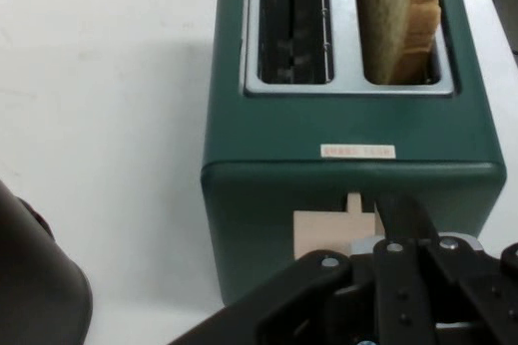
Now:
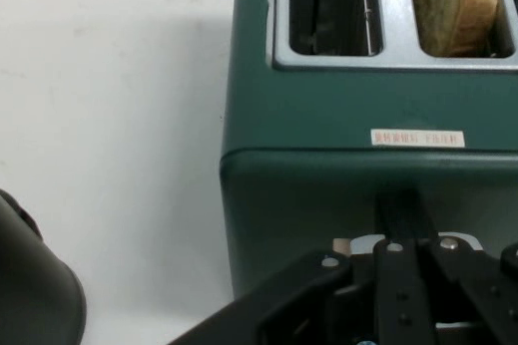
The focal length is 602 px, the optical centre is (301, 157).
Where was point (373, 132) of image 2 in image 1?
[323, 146]
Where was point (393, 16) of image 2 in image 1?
[343, 50]
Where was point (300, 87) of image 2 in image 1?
[266, 110]
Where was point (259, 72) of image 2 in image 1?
[233, 98]
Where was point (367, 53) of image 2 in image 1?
[325, 79]
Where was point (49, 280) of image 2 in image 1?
[60, 274]
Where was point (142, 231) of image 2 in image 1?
[140, 233]
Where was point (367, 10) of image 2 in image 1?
[326, 43]
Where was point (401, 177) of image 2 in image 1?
[345, 183]
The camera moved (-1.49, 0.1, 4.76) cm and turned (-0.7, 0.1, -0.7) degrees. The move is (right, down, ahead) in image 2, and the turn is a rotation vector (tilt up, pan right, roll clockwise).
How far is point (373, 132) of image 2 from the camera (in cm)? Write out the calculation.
Match in image 1: (323, 146)
Lens distortion: small
With the camera's turn undone = (323, 146) rotated by (0.7, -0.1, 0.7) degrees = (322, 139)
Disparity in x = 322 − 373 = -51 px
Pixels from centre = 322 − 301 = 21 px
Depth = (focal length × move right − pixels from centre × move ahead) ÷ disparity = (602 × (-1.49) − 21 × 4.76) ÷ (-51) = (-896.98 − 99.96) ÷ (-51) = -996.94 ÷ (-51) = 19.5 cm
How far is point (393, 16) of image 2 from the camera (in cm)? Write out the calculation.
Match in image 1: (343, 50)
Lens distortion: small
With the camera's turn undone = (343, 50) rotated by (0.7, -0.1, 0.7) degrees = (343, 43)
Disparity in x = 343 − 393 = -50 px
Pixels from centre = 343 − 301 = 42 px
Depth = (focal length × move right − pixels from centre × move ahead) ÷ disparity = (602 × (-1.49) − 42 × 4.76) ÷ (-50) = (-896.98 − 199.92) ÷ (-50) = -1096.9 ÷ (-50) = 21.9 cm
